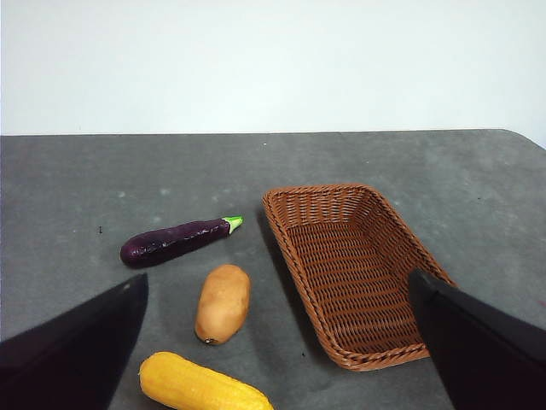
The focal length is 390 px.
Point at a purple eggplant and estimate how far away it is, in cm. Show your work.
Position in the image: (175, 239)
Opposite edges: (120, 256), (241, 223)
Apparent span = sqrt((241 - 120)^2 + (256 - 223)^2) = 125 px
Physical span ≈ 17.3 cm
Distance from the camera = focal length * physical span / apparent span = 390 * 17.3 / 125 = 54.0 cm
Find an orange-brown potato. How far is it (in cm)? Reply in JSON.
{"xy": [224, 303], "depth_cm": 41.3}
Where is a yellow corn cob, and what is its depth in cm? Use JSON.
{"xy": [200, 387], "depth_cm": 35.2}
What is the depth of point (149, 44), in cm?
67.7
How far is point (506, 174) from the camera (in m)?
0.890
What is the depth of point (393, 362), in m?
0.389
